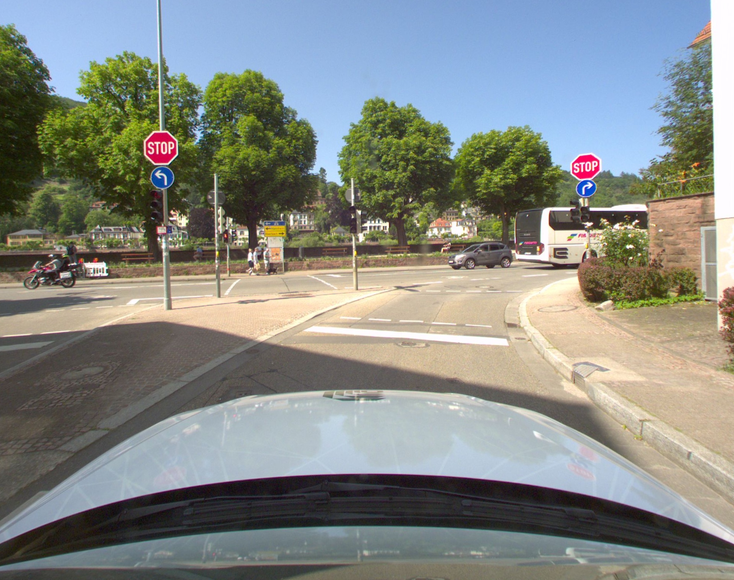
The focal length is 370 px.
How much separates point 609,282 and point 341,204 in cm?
3085

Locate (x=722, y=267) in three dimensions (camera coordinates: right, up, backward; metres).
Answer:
(5.31, 0.35, -5.80)

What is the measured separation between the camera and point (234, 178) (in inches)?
988

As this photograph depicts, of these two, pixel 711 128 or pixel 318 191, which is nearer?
pixel 711 128

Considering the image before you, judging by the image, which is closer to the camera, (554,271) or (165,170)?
(165,170)

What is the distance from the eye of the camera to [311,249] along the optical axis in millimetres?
35612

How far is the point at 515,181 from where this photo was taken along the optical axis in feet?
116

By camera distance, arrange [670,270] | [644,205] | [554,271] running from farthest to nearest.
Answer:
[554,271], [644,205], [670,270]

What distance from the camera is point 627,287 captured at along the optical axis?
8465 millimetres

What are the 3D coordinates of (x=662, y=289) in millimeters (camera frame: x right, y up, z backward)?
(6721, 49, -8804)

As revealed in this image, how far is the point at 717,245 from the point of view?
5.79m

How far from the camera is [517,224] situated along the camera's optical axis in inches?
871

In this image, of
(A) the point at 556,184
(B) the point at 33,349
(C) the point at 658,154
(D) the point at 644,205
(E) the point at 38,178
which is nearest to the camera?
(B) the point at 33,349

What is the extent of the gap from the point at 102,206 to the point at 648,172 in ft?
109

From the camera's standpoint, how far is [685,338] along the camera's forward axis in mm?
5688

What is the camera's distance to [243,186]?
28839mm

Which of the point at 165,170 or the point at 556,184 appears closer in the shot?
the point at 165,170

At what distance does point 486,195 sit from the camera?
116 feet

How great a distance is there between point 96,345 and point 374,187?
28232 millimetres

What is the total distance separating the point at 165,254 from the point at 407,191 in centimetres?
2186

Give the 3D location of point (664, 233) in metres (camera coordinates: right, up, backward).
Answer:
(7.36, 1.42, -9.42)

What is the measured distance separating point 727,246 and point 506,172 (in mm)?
38316

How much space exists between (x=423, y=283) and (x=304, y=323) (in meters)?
9.19
